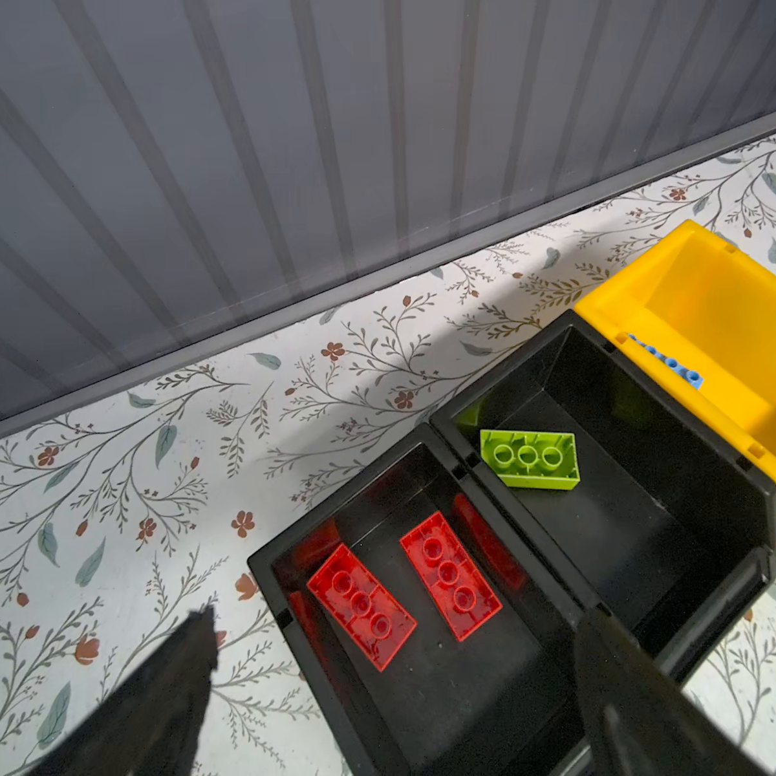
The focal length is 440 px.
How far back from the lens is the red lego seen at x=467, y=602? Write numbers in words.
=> Ten inches
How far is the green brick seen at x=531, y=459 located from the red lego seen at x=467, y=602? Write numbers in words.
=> Four inches
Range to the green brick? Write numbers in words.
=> Twelve inches
